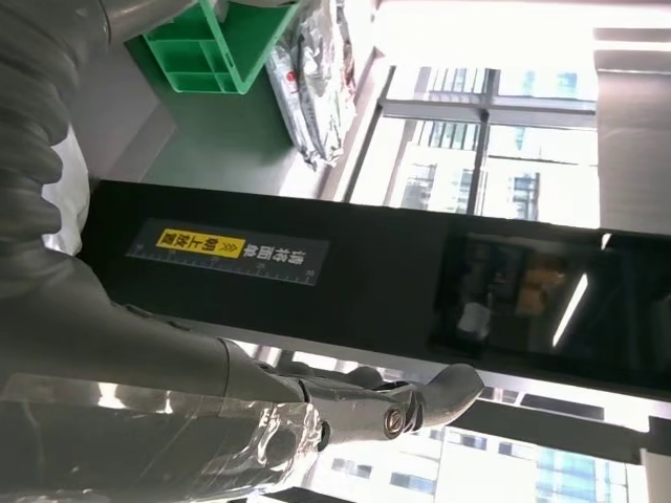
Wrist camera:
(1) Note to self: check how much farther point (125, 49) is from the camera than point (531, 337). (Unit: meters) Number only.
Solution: 0.228
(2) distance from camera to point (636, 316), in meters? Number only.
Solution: 0.319
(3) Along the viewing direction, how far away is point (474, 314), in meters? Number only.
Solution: 0.343
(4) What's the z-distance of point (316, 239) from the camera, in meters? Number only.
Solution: 0.416
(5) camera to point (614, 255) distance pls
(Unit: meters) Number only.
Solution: 0.348
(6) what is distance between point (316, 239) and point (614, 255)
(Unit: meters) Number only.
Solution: 0.252
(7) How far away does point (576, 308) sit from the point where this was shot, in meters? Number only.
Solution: 0.331
